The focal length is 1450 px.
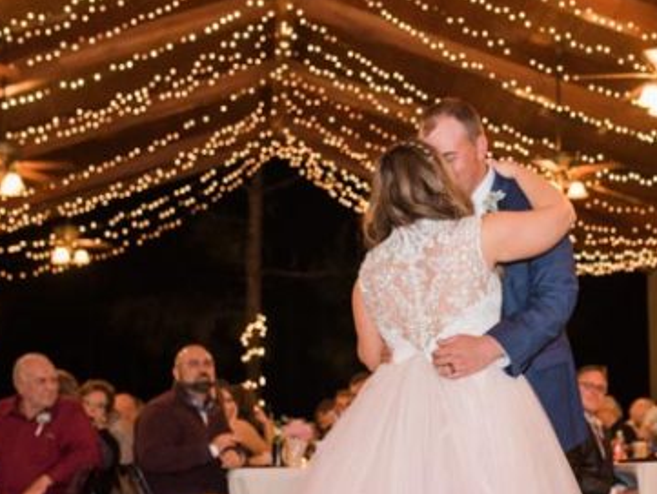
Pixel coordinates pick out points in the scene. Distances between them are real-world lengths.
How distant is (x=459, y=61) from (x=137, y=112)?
11.1 ft

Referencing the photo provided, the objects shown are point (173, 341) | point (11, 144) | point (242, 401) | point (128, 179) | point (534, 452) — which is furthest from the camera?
point (173, 341)

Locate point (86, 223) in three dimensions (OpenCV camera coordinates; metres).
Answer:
(-3.10, -0.30, 18.97)

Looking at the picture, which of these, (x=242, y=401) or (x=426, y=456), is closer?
(x=426, y=456)

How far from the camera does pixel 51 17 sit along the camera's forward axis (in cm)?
1029

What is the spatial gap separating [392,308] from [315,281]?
56.0 ft

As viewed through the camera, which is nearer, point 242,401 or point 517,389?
point 517,389

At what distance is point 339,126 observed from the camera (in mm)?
15476

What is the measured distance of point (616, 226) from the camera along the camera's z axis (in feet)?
52.8

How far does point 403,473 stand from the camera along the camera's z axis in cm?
292

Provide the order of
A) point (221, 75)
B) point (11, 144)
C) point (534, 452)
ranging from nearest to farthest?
1. point (534, 452)
2. point (11, 144)
3. point (221, 75)

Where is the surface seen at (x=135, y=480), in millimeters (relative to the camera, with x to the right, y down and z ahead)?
(-829, 1004, 6287)

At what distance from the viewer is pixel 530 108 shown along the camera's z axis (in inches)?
495

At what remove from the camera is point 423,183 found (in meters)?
3.04

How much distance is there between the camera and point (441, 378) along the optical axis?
9.86ft

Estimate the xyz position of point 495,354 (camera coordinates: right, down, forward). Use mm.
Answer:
(345, 221, 2972)

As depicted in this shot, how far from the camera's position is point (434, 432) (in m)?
2.95

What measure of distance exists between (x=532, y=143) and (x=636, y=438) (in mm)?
4090

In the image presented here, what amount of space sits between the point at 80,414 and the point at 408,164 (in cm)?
370

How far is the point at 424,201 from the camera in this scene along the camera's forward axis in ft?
9.93

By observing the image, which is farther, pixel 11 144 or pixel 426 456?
pixel 11 144

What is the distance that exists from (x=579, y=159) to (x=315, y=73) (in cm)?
329

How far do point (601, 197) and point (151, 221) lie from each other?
7.20 metres
